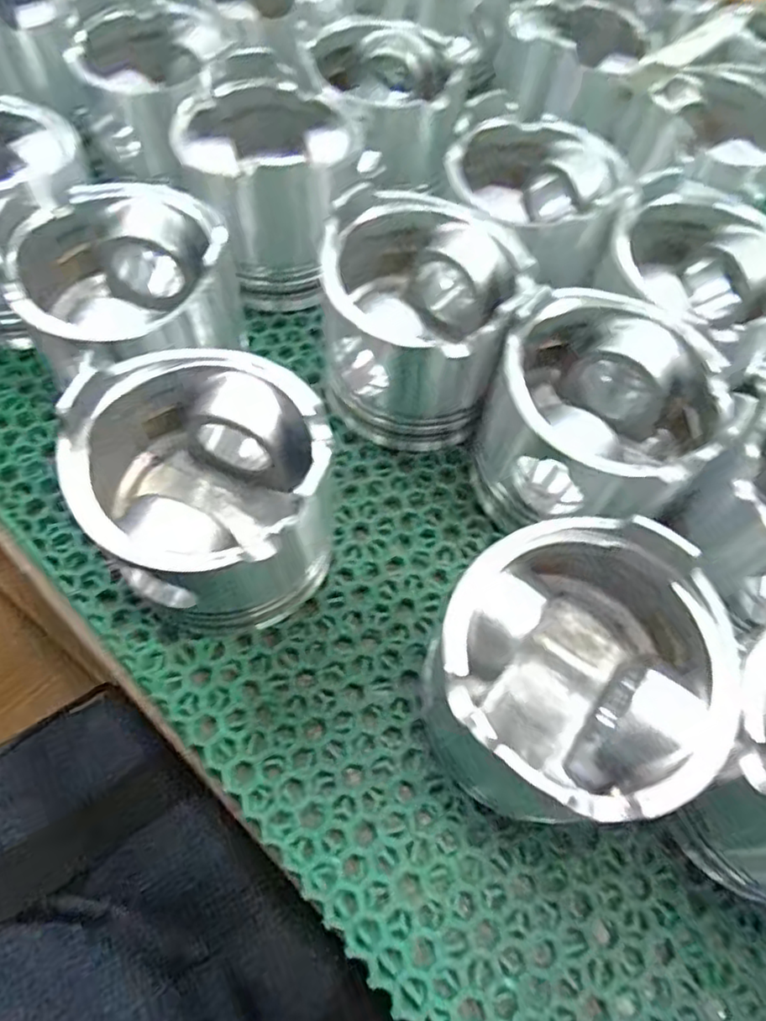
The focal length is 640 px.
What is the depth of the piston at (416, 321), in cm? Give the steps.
Opposite edges: (426, 195), (426, 453)
Real size ≈ 12.4 cm
Size in the image = 453 - 195 = 258 px
Distance from the camera = focal length × real size / size in the image = 640 × 12.4 / 258 = 30.8 cm
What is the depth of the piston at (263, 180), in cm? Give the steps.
Opposite edges: (262, 78), (262, 309)
Real size ≈ 12.4 cm
Size in the image = 309 - 78 = 231 px
Distance from the camera = focal length × real size / size in the image = 640 × 12.4 / 231 = 34.4 cm
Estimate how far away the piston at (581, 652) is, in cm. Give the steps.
Opposite edges: (422, 671), (740, 669)
Real size ≈ 11.5 cm
Size in the image = √((740 - 422)² + (671 - 669)²) = 318 px
Distance from the camera = focal length × real size / size in the image = 640 × 11.5 / 318 = 23.1 cm
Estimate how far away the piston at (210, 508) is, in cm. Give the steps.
Opposite edges: (203, 348), (203, 633)
Real size ≈ 11.4 cm
Size in the image = 633 - 348 = 285 px
Distance from the camera = focal length × real size / size in the image = 640 × 11.4 / 285 = 25.6 cm
